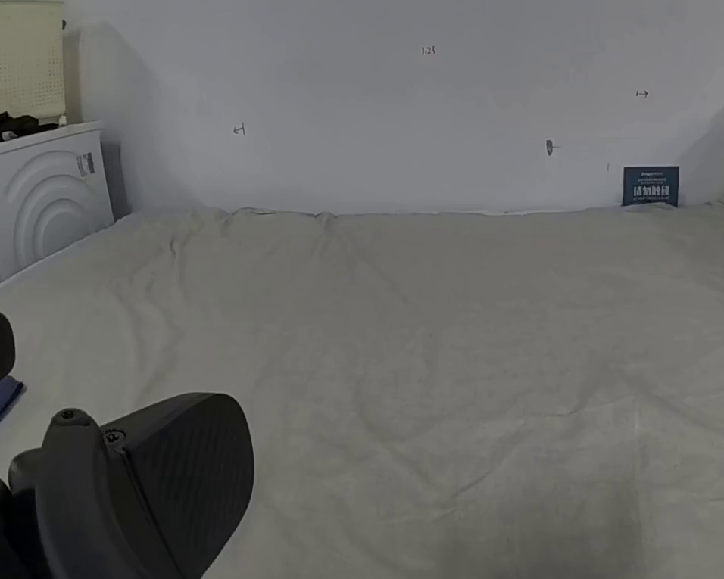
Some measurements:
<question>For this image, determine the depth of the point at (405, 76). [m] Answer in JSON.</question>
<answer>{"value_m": 1.093}</answer>
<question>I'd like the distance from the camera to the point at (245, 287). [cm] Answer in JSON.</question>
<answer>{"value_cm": 83.9}</answer>
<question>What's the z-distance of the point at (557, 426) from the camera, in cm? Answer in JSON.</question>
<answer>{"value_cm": 41.9}</answer>
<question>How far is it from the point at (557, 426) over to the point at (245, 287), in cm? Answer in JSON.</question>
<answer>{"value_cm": 61.4}</answer>
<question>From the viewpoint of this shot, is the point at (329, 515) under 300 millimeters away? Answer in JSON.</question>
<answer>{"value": false}</answer>
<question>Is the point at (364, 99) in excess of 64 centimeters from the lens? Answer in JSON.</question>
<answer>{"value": true}</answer>
